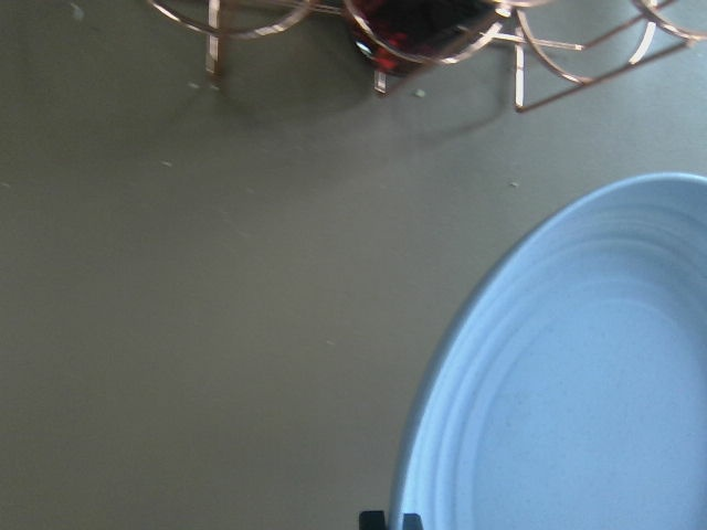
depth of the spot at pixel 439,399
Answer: 17.4 centimetres
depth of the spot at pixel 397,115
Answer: 29.0 centimetres
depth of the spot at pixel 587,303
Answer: 19.8 centimetres
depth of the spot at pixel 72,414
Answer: 24.1 centimetres
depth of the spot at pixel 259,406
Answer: 26.8 centimetres
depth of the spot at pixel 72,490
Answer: 24.1 centimetres
